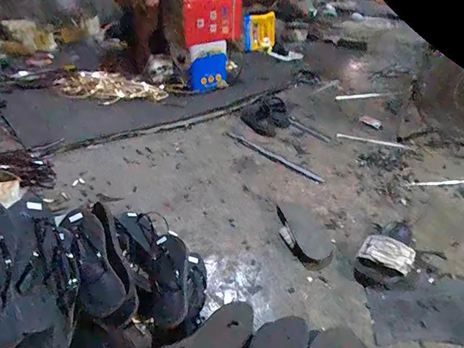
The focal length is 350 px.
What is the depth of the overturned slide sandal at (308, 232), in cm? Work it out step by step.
Edges: (276, 205), (329, 263)
Physical size ≈ 21.3 cm
Size in the image = √((329 − 276)² + (263 − 205)²) = 79 px
Depth = focal length × physical size / size in the image = 350 × 21.3 / 79 = 94.4 cm
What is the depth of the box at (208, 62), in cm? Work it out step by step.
Edges: (208, 42), (208, 90)
Physical size ≈ 24.4 cm
Size in the image = 90 − 42 = 48 px
Depth = focal length × physical size / size in the image = 350 × 24.4 / 48 = 177.9 cm
